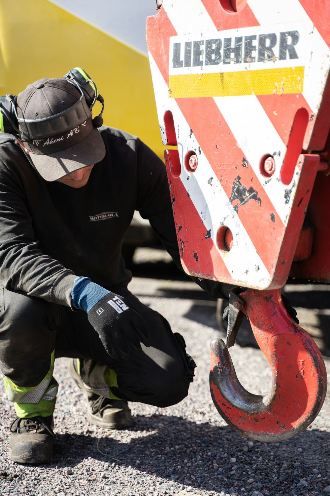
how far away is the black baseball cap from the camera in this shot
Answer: 1.84m
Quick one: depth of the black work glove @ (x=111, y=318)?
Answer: 1.72m
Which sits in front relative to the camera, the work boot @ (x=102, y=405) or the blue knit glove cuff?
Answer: the blue knit glove cuff
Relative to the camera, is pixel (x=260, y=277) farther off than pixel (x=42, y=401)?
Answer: no
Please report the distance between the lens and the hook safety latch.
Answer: 1.70m
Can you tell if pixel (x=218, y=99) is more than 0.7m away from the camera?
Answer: yes
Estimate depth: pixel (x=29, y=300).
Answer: 1.87m
